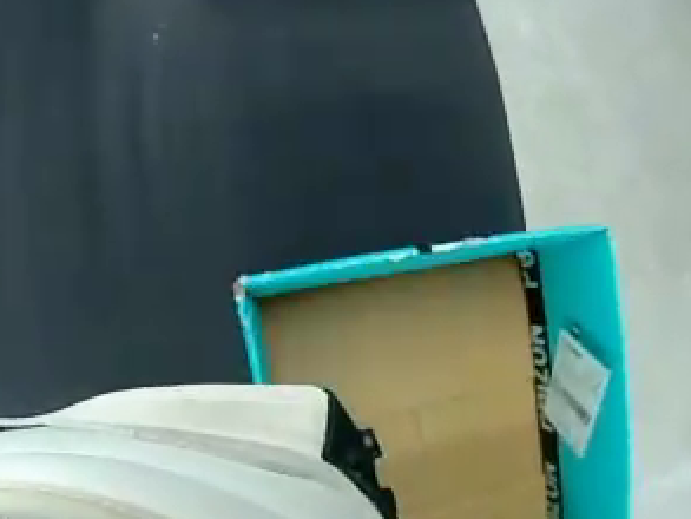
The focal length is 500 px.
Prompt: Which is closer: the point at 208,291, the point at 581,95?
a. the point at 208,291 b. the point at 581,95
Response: a. the point at 208,291

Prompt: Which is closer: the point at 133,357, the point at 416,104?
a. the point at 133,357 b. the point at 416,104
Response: a. the point at 133,357

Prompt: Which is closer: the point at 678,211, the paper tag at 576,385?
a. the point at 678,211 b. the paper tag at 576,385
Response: b. the paper tag at 576,385

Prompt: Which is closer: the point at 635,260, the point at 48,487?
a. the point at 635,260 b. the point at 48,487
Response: b. the point at 48,487

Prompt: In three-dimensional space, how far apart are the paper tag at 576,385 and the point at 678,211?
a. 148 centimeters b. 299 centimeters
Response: a. 148 centimeters

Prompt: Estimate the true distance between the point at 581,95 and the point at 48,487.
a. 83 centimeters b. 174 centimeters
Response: b. 174 centimeters

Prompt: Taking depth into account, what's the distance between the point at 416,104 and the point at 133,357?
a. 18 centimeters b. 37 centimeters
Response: b. 37 centimeters

